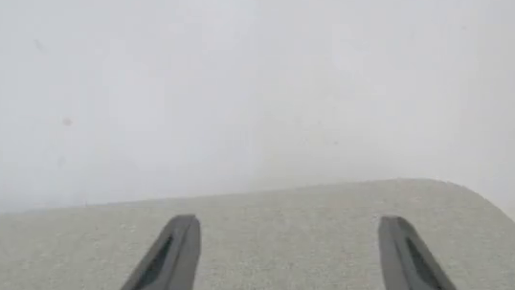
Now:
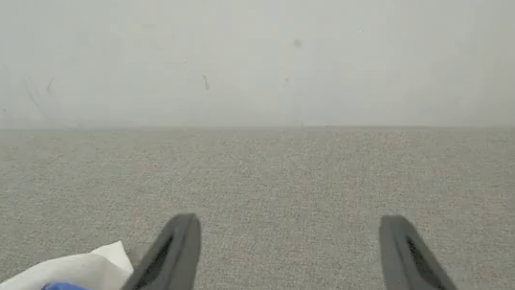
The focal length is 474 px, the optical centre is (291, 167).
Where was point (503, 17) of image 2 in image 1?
[264, 90]
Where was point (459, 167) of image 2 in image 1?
[210, 237]
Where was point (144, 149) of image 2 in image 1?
out of view
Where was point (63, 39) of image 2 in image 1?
out of view
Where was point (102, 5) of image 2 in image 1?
out of view
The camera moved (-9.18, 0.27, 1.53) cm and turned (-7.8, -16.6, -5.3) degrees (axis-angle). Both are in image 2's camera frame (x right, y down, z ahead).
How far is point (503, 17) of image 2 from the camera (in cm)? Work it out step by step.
Same point in image 1: (264, 90)
Lens distortion: small
Corrected for the turn = (264, 90) rotated by (7.8, 16.6, 5.3) degrees = (416, 23)
Shift in x = 416 − 503 = -87 px
Pixels from centre = 416 − 291 = 125 px
Depth = (focal length × move right − pixels from centre × move ahead) ÷ shift = (474 × (-9.18) − 125 × 1.53) ÷ (-87) = (-4351.32 − 191.25) ÷ (-87) = -4542.57 ÷ (-87) = 52.2 cm
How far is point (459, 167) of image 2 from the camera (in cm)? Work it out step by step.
Same point in image 1: (210, 237)
Lens distortion: small
Corrected for the turn = (210, 237) rotated by (7.8, 16.6, 5.3) degrees = (345, 170)
Shift in x = 345 − 459 = -114 px
Pixels from centre = 345 − 291 = 54 px
Depth = (focal length × move right − pixels from centre × move ahead) ÷ shift = (474 × (-9.18) − 54 × 1.53) ÷ (-114) = (-4351.32 − 82.62) ÷ (-114) = -4433.94 ÷ (-114) = 38.9 cm
